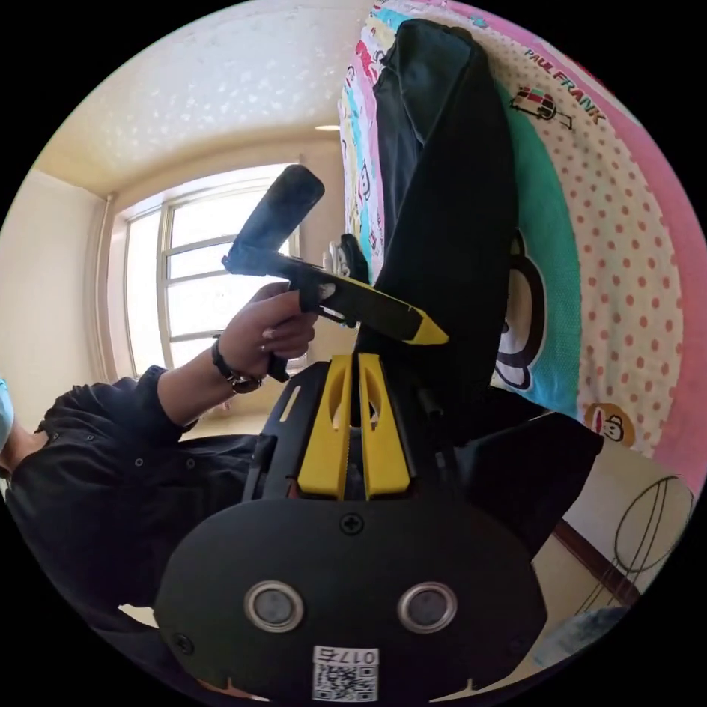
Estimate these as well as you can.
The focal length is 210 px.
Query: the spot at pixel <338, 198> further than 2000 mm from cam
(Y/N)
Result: N
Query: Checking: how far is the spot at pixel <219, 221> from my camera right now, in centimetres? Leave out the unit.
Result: 116.4
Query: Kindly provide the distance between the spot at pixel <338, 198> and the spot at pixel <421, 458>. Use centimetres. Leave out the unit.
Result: 139.2
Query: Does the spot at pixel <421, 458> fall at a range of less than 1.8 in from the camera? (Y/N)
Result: N
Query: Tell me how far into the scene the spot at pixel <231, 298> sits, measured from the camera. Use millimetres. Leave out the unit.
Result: 1257
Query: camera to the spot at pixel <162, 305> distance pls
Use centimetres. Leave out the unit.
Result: 113.3
